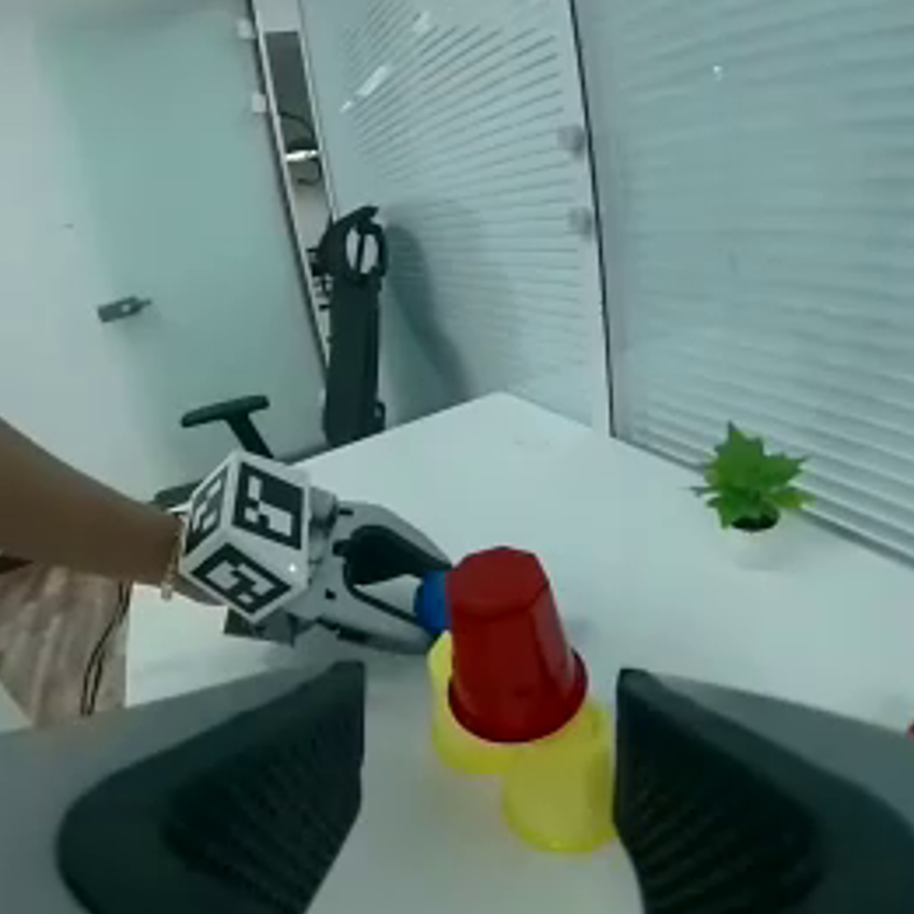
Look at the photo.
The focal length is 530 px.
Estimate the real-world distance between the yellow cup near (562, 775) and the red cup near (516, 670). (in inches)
2.4
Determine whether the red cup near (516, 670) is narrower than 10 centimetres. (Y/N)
Y.
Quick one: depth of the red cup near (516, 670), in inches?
8.8
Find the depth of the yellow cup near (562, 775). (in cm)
22.4
